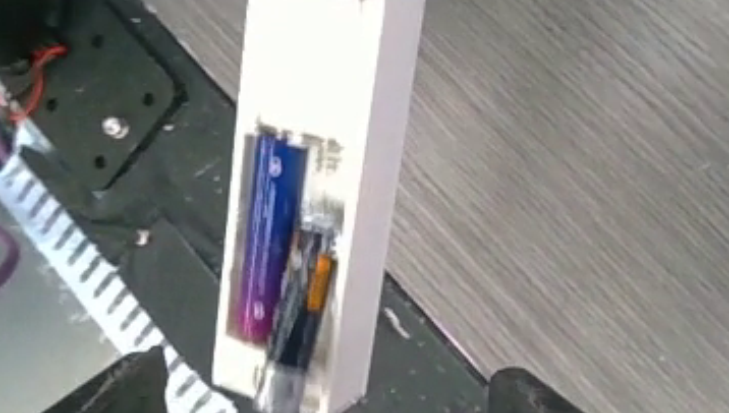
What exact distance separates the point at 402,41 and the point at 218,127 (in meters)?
0.244

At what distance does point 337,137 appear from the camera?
0.559 ft

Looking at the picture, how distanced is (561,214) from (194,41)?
0.184m

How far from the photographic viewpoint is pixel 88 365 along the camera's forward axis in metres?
0.432

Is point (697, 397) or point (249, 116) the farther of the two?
point (697, 397)

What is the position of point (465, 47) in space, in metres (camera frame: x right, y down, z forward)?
(0.040, -0.063, 0.362)

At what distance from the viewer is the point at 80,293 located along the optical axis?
1.421ft

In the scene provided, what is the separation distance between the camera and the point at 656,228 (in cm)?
33.5

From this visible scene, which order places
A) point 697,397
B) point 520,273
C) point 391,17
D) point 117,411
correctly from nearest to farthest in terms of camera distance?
point 117,411 < point 391,17 < point 697,397 < point 520,273

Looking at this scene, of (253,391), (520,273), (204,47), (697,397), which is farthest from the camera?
(204,47)

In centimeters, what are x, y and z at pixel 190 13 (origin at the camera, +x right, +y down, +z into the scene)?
(-8.0, -8.8, 40.9)

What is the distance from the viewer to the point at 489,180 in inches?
14.13

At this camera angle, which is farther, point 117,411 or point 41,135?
point 41,135

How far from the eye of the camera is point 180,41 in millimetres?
413

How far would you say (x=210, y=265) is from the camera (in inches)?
15.97

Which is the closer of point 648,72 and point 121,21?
point 648,72

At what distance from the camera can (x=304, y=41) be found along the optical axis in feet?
0.555

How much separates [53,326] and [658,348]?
0.290 m

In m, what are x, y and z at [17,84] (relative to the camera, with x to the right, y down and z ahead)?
(-0.171, -0.059, 0.433)

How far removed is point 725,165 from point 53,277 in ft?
1.031

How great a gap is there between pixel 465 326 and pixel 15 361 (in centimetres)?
24.3

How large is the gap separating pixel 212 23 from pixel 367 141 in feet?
0.840

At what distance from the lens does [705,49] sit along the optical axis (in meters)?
0.329
